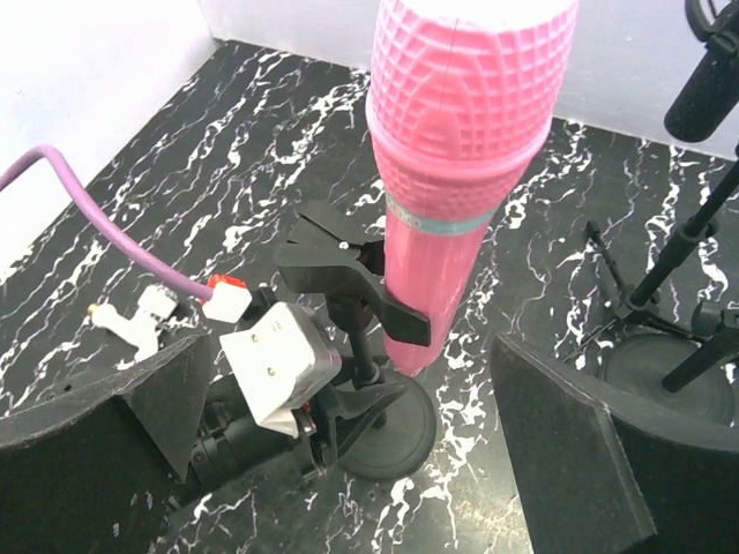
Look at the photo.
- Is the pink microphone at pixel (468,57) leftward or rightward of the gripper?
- Right, judging by the image.
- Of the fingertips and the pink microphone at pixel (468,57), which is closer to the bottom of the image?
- The fingertips are closer to the bottom edge than the pink microphone at pixel (468,57).
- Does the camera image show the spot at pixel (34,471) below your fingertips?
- Yes.
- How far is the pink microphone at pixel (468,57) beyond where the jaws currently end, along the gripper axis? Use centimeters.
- Still 1.4 cm.
